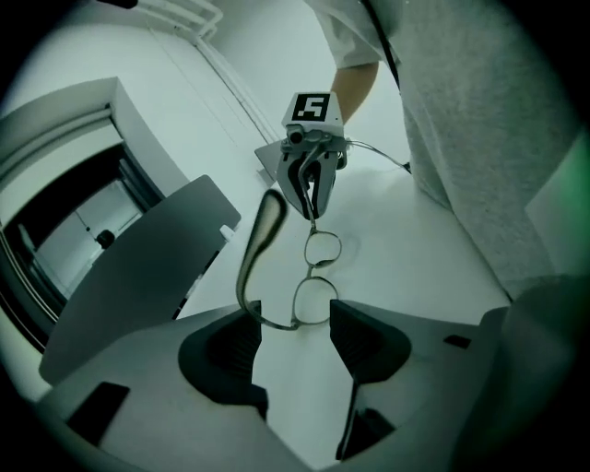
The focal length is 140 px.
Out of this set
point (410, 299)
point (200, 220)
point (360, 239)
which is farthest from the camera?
point (200, 220)

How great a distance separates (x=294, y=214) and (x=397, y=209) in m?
0.255

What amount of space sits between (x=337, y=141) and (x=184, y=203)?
0.478 metres

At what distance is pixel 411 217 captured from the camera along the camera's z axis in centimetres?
17.2

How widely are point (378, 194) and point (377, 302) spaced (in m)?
0.218

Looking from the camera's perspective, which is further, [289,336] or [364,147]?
[364,147]

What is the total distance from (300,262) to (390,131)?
1.848 metres

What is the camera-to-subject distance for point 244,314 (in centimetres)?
7.0

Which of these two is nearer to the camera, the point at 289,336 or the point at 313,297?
the point at 289,336

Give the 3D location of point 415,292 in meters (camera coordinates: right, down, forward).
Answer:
(0.120, 0.059, 0.108)

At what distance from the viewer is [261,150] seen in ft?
2.782

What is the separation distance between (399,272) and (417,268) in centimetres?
2.0

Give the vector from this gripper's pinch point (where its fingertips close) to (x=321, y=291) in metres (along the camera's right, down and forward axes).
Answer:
(0.025, 0.021, 0.060)

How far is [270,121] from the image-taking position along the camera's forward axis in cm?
129.1

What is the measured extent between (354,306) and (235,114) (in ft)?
4.915

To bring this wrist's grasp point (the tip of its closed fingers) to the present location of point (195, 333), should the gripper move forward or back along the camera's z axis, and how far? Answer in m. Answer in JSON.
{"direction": "back", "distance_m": 0.066}

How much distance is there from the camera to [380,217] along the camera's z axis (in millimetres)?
209

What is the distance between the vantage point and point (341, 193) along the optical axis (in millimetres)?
335

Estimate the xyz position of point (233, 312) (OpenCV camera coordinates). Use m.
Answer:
(-0.034, 0.043, 0.067)

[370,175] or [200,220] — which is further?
[200,220]

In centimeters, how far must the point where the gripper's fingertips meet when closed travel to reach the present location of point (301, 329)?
6.7

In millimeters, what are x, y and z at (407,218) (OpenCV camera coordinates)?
(167, -23, 175)

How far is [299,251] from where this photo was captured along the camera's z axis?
0.256 meters

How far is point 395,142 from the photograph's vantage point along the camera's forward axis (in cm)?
122.7

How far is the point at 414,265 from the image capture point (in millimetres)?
127

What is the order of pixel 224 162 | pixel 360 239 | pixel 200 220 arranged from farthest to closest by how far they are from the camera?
pixel 224 162, pixel 200 220, pixel 360 239

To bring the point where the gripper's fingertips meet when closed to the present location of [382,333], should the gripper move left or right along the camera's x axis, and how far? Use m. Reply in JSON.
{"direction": "right", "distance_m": 0.027}
